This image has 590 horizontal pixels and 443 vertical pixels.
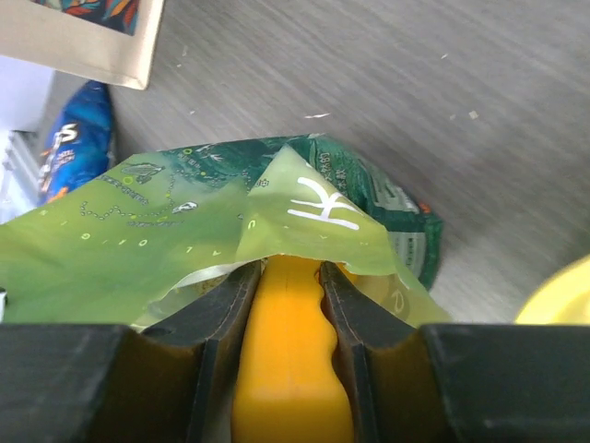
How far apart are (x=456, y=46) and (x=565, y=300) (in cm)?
18.4

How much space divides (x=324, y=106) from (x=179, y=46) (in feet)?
0.658

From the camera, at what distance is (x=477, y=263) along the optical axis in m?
0.264

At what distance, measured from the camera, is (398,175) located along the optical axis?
0.288 metres

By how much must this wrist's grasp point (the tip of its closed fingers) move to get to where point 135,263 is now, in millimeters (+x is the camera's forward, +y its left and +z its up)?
(6, 66, 0)

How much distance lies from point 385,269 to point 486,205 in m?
0.176

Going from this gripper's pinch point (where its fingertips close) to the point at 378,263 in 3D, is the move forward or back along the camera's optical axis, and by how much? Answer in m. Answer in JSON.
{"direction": "back", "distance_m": 0.029}

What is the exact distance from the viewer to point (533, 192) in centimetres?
24.0

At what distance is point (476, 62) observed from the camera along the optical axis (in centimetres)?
24.9

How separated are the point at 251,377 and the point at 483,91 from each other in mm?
255

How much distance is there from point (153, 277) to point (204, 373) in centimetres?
9.5

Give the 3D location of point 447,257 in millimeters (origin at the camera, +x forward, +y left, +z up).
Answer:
(275, -116, -27)

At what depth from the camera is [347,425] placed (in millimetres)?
66

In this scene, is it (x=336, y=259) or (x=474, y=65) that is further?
(x=474, y=65)

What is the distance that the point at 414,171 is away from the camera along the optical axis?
11.06 inches

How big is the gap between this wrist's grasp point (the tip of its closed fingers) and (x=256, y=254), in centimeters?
3.1

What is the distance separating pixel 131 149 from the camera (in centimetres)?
46.8

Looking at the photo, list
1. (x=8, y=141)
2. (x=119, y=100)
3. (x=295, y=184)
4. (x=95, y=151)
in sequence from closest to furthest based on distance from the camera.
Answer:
1. (x=295, y=184)
2. (x=95, y=151)
3. (x=119, y=100)
4. (x=8, y=141)

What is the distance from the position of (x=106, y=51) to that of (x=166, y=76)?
64mm

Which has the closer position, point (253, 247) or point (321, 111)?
point (253, 247)

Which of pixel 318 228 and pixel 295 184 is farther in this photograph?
pixel 295 184

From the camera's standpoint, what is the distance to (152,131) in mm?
442

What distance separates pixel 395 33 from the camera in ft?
0.906

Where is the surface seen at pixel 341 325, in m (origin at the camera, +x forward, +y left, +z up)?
(0.082, -0.010, -0.024)

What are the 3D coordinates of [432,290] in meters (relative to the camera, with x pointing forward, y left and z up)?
(0.283, -0.107, -0.054)

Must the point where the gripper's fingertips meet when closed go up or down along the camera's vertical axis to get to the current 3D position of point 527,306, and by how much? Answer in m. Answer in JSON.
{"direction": "down", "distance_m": 0.024}

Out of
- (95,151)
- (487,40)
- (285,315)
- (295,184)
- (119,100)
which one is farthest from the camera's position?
(119,100)
